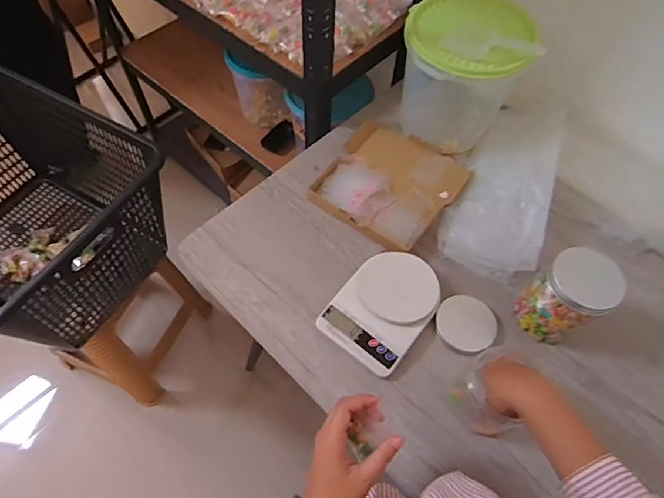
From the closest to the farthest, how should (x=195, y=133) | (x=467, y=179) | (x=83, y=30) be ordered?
(x=467, y=179) → (x=195, y=133) → (x=83, y=30)

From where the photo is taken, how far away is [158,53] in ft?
4.363

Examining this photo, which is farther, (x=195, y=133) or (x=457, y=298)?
(x=195, y=133)

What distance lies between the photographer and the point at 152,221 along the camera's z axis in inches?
34.37

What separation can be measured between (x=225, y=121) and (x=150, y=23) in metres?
0.830

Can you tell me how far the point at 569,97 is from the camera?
86.3 cm

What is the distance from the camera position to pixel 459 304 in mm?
663

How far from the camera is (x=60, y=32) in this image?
1.735m

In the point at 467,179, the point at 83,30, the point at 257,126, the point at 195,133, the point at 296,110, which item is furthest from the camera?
the point at 83,30

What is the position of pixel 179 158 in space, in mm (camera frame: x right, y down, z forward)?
(-611, -361, 1727)

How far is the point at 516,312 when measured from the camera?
2.180ft

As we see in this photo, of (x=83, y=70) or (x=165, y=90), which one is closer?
(x=165, y=90)

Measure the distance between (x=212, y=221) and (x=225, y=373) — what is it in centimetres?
108.2

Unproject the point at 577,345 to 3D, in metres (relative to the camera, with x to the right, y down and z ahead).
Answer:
(0.362, 0.143, 0.662)

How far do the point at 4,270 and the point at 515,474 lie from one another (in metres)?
1.100

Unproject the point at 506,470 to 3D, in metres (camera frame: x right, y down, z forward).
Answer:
(0.221, 0.282, 0.565)

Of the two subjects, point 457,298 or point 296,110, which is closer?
point 457,298

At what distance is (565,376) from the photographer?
2.070ft

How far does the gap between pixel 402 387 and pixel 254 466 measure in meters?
1.244

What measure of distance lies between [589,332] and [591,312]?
13.3 centimetres

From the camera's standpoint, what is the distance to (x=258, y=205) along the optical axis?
76.8 centimetres

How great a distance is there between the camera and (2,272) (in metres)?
0.981

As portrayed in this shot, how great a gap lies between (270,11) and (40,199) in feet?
2.514
